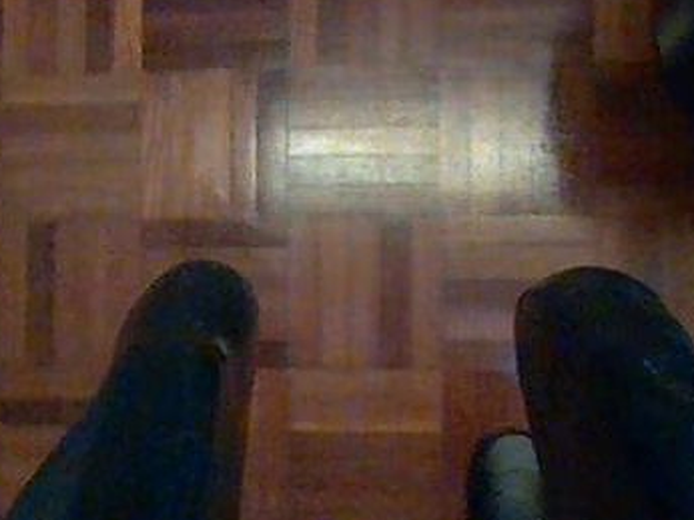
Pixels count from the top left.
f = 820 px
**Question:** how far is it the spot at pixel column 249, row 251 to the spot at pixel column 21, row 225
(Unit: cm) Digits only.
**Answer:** 19.8

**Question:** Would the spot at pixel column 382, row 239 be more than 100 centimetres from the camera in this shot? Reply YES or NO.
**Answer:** NO.

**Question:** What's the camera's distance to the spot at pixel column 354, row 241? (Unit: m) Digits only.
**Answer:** 0.663

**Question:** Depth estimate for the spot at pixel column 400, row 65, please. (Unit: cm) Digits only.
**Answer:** 66.8

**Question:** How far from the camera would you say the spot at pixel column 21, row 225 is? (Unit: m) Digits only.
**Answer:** 0.677

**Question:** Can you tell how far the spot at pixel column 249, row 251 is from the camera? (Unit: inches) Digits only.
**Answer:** 26.3

